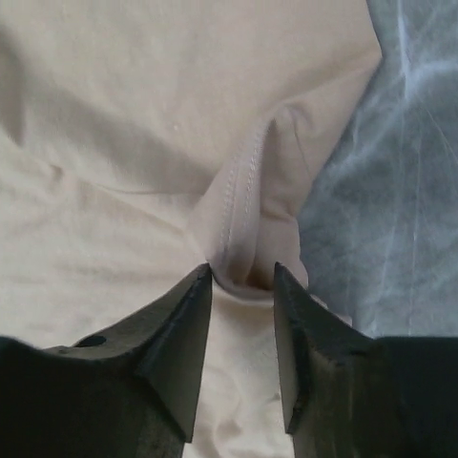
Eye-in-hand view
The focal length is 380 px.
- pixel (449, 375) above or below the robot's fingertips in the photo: below
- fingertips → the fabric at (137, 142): 9 cm
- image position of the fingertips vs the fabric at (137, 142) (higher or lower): lower
